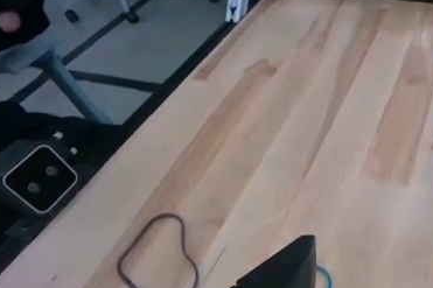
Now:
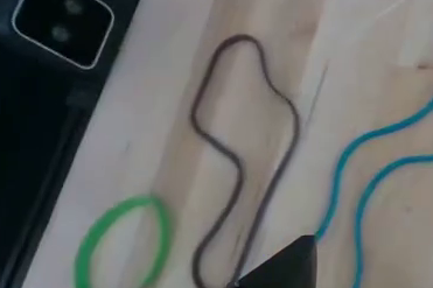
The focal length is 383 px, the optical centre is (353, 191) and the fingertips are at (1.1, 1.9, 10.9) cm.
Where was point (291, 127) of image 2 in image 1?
[192, 283]
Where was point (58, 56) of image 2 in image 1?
[24, 202]
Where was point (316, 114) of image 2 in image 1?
[210, 277]
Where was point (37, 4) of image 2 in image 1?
[28, 167]
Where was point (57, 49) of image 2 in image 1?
[25, 197]
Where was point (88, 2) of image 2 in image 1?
[62, 169]
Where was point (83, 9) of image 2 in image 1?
[57, 173]
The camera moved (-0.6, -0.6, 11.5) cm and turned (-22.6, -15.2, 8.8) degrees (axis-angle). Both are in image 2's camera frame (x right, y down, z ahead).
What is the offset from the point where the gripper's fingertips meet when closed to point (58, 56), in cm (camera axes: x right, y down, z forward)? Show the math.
Match in image 1: (24, 202)
Lens distortion: small
Without the rotation = (24, 202) rotated by (22.6, 15.2, -8.8) degrees = (156, 94)
Shift in x = 156 − 58 = 98 px
Pixels from centre = 156 − 353 = -197 px
Depth = (focal length × move right − pixels from centre × move ahead) ÷ shift = (383 × (-0.6) − (-197) × 11.5) ÷ 98 = (-229.8 − (-2265.5)) ÷ 98 = 2035.7 ÷ 98 = 20.8 cm
Right of the camera ≈ -16.2 cm
Down from the camera ≈ -7.5 cm
Offset = (right, down, depth) − fingertips = (-16.2, -7.5, 20.8) − (1.1, 1.9, 10.9) = (-17.3, -9.4, 9.9) cm
If I closed now, would that point be between the fingertips? no
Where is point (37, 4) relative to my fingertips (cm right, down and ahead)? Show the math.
Match in image 1: (28, 167)
Lens distortion: small
Without the rotation = (28, 167) rotated by (22.6, 15.2, -8.8) degrees = (147, 62)
Shift in x = 147 − 37 = 110 px
Pixels from centre = 147 − 353 = -206 px
Depth = (focal length × move right − pixels from centre × move ahead) ÷ shift = (383 × (-0.6) − (-206) × 11.5) ÷ 110 = (-229.8 − (-2369)) ÷ 110 = 2139.2 ÷ 110 = 19.4 cm
Right of the camera ≈ -16.2 cm
Down from the camera ≈ -9.7 cm
Offset = (right, down, depth) − fingertips = (-16.2, -9.7, 19.4) − (1.1, 1.9, 10.9) = (-17.3, -11.6, 8.5) cm
If I closed now, would that point be between the fingertips? no
